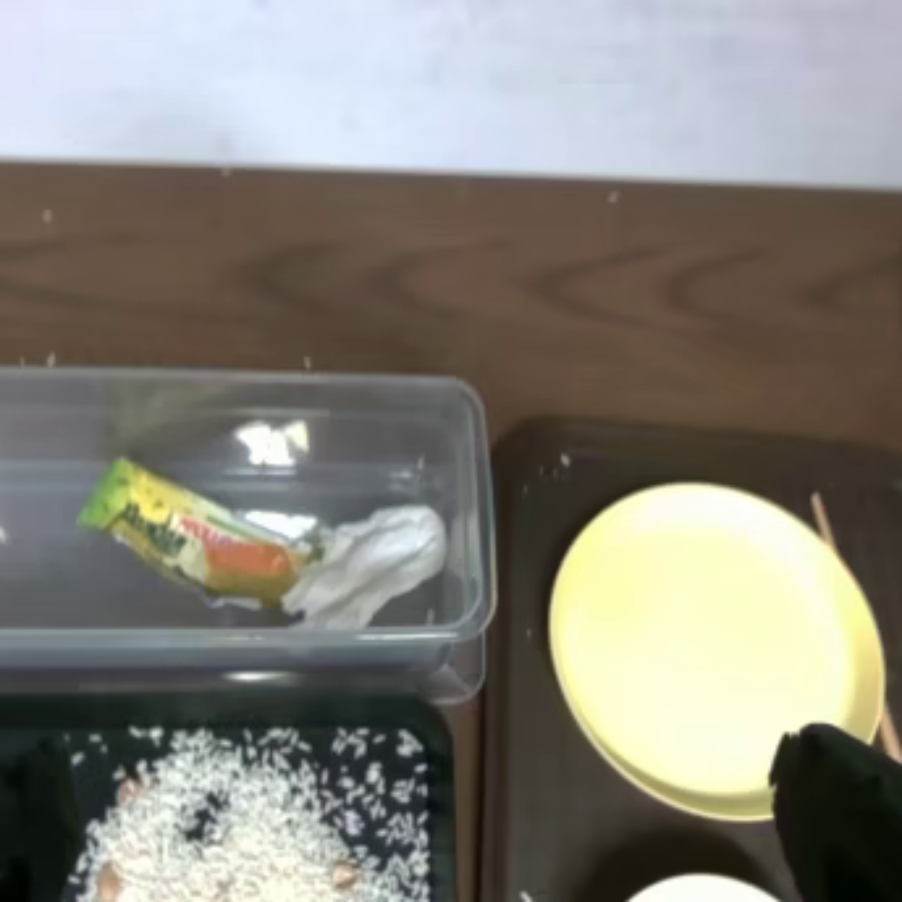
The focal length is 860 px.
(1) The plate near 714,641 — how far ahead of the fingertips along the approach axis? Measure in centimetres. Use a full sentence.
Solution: Only counting the approach direction, the plate near 714,641 is forward of the fingertip plane by 31.8 centimetres.
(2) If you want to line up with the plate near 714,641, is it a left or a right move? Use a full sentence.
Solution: To bring the tool in line with the plate near 714,641, nudge it right.
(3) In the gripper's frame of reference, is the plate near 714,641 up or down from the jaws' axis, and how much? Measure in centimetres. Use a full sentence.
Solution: The TCP, moving up or down in the end effector's frame to center on the plate near 714,641, needs to go 22.3 centimetres down.
